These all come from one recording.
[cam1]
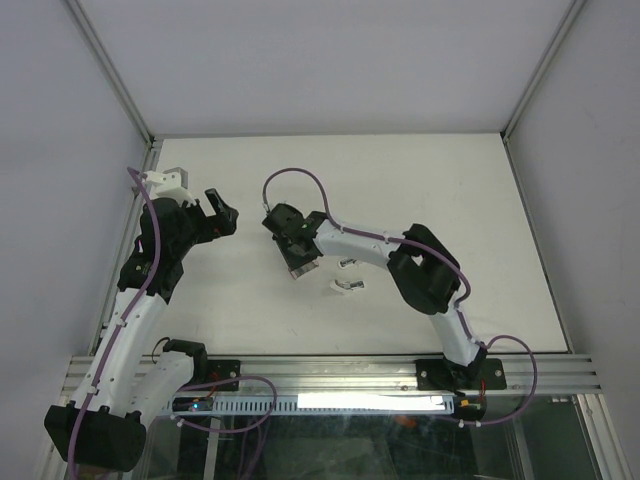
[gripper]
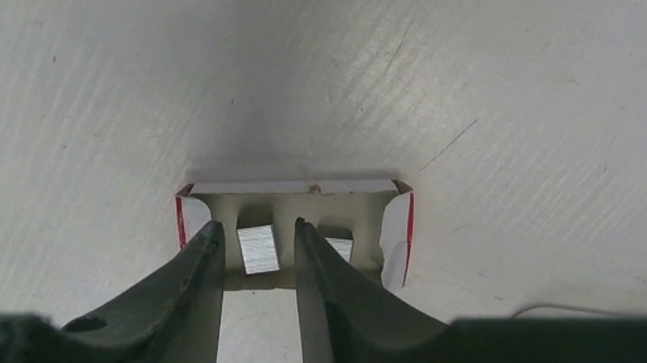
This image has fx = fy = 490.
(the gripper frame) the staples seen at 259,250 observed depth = 16.7 centimetres
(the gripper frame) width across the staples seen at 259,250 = 1.1 centimetres
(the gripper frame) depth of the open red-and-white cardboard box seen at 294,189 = 16.0 centimetres
